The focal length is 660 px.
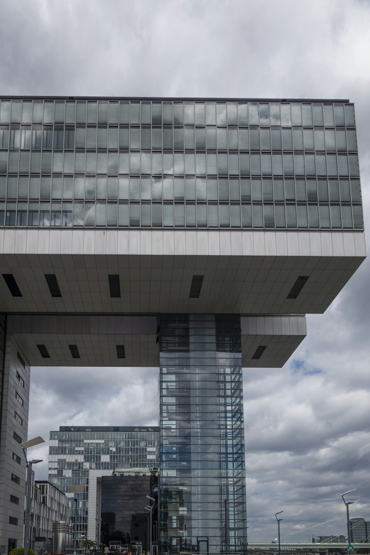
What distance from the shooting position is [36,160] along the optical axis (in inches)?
1826

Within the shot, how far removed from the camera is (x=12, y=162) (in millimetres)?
46156

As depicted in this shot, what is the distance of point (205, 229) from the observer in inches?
1785

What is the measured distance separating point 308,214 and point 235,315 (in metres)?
12.4

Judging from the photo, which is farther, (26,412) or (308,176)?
(26,412)

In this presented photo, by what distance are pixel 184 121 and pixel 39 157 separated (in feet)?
35.1

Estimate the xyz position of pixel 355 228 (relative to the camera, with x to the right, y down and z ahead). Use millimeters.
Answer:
(11737, -3377, 45375)

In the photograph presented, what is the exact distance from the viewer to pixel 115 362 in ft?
208

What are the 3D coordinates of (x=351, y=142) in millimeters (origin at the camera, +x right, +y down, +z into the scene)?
(11978, -9739, 47438)

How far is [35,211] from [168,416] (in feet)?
61.9

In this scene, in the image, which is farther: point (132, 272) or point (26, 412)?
point (26, 412)

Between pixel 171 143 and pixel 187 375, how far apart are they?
18255 millimetres

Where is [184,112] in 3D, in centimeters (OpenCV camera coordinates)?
(-1, -1202, 4791)

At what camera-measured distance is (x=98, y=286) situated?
48750mm

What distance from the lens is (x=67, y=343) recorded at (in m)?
57.3

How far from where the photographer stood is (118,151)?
47094 mm

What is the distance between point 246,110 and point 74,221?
15052 mm

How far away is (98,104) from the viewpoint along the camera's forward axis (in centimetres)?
4772

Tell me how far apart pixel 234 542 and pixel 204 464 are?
19.3 ft

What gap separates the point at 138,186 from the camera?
46.3m

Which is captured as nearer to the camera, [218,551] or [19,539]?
[218,551]
